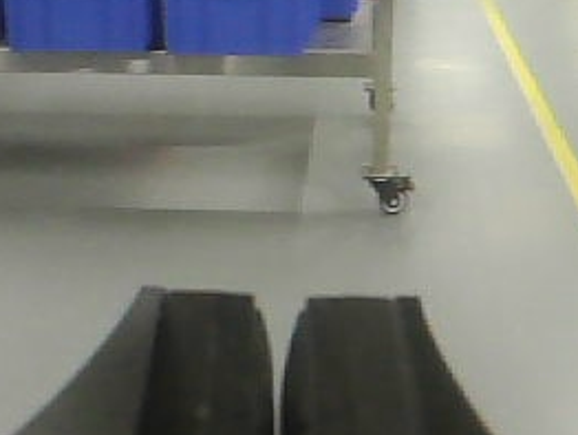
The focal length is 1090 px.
distance camera point (x=559, y=398) I'd say 6.0 feet.
Estimate, in the real 3D scene, the distance from point (x=336, y=226) to point (x=418, y=182). It's about 1.1 feet.
Looking at this photo, what's the depth of point (x=336, y=226)? Approximately 8.2 feet.
